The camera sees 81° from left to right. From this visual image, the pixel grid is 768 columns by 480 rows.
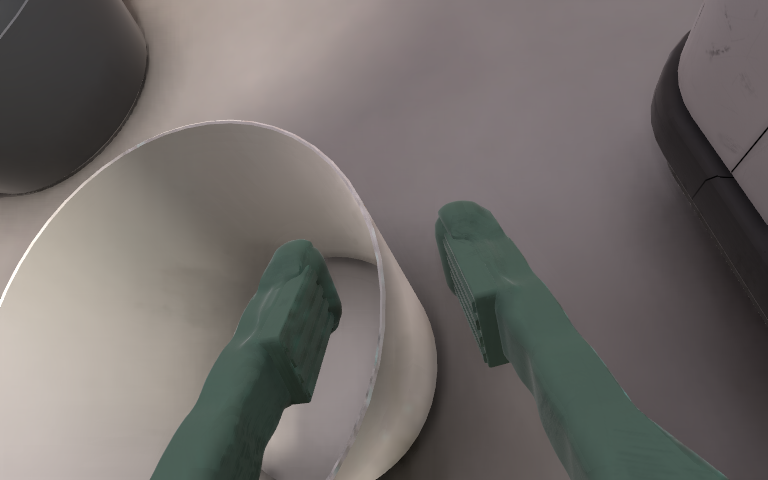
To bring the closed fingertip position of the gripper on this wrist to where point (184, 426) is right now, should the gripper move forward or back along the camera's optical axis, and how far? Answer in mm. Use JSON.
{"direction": "back", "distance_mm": 49}

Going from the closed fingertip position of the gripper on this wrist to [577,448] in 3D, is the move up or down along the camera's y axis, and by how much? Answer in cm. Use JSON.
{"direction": "down", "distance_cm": 2.2}

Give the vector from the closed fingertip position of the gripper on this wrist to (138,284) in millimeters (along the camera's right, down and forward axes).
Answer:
(-116, 13, 79)

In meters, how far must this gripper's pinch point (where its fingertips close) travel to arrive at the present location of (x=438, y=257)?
0.130

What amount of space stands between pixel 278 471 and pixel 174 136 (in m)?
0.179

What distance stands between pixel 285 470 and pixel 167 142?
0.176 meters

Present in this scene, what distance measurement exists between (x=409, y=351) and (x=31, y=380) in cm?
14.2

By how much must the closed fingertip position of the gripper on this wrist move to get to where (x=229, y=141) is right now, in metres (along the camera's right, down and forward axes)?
(-0.060, -0.046, 0.040)

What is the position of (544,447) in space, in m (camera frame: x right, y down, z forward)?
(0.075, 0.098, 0.214)

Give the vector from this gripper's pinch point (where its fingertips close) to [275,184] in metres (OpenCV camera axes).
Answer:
(-0.049, -0.032, 0.067)

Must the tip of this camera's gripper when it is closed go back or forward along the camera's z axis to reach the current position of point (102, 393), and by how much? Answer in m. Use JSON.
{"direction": "forward", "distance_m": 0.060}

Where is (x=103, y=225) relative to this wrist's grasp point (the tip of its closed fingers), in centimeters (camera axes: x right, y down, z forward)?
(-11.8, -1.4, 5.4)

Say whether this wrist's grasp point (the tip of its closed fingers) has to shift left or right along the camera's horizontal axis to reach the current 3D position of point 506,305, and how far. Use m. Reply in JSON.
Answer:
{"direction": "right", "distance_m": 0.024}

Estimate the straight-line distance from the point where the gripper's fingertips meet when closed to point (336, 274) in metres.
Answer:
0.143

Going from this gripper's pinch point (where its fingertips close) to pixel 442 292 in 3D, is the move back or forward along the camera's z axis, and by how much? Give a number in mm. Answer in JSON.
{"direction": "forward", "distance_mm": 118}

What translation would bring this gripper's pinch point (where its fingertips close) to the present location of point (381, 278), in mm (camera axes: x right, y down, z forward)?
(-1, 3, -10)

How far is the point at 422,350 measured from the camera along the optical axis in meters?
0.188

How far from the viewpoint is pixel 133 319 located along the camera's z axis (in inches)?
8.48

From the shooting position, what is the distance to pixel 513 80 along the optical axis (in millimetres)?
289

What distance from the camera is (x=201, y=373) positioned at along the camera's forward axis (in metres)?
0.254
